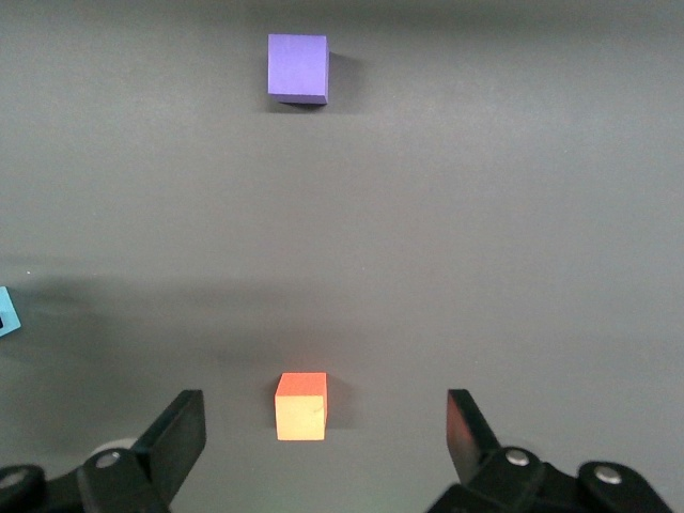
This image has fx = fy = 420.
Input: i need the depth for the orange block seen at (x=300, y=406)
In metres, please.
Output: Approximately 0.515 m.
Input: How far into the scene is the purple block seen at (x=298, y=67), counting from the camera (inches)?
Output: Approximately 17.1 in.
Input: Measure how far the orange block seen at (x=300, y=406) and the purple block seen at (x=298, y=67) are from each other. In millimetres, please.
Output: Approximately 395 mm.
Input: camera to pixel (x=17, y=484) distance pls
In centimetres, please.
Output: Approximately 9.5 cm.
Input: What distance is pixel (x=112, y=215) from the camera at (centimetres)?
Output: Approximately 53.1 cm.
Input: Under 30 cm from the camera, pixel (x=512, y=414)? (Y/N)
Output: N.
